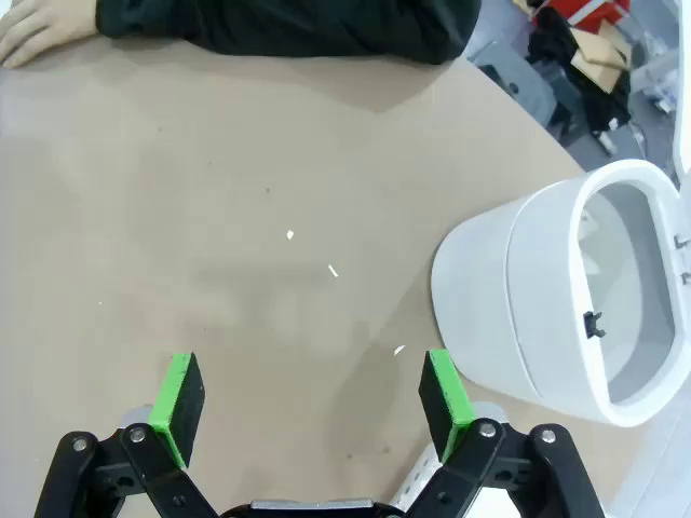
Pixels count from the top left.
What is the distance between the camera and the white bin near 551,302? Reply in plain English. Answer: Approximately 0.15 meters.
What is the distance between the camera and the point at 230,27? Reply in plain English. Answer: Approximately 0.23 meters.
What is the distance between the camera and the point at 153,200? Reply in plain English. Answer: Approximately 0.23 meters.
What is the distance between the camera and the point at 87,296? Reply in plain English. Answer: Approximately 0.22 meters.
